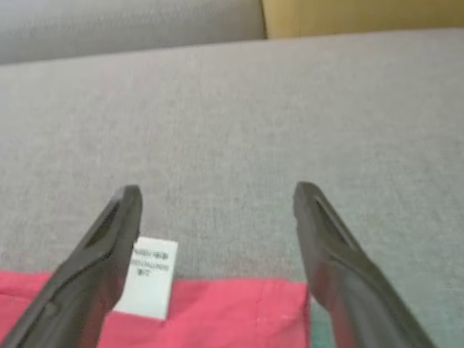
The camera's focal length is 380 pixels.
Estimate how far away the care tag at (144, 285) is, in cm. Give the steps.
True size ≈ 3.4 cm
Endpoints: (139, 317), (152, 238)
Apparent size = sqrt((152 - 139)^2 + (317 - 238)^2) = 80 px
Depth = focal length * true size / apparent size = 380 * 3.4 / 80 = 16.1 cm
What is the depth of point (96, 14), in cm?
45.1
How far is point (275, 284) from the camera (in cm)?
16.0
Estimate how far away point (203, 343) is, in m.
0.147
